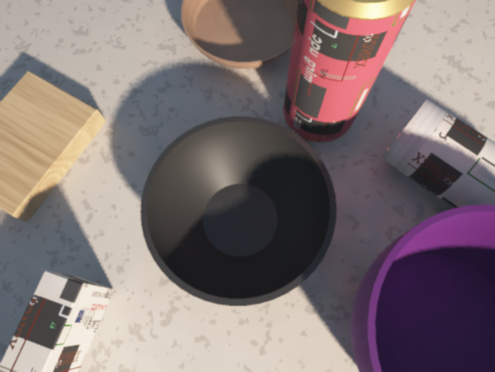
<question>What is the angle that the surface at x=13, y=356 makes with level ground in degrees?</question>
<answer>0</answer>
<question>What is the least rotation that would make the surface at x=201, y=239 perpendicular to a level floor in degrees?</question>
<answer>48</answer>
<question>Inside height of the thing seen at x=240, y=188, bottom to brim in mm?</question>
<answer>37</answer>
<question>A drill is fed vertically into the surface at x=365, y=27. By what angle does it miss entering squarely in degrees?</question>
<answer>90</answer>
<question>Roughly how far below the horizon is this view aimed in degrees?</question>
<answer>72</answer>
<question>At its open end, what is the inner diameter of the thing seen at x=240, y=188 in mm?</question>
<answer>108</answer>
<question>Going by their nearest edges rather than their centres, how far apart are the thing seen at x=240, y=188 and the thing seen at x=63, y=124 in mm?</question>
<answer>73</answer>
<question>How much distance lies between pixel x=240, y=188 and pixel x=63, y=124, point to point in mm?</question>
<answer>132</answer>
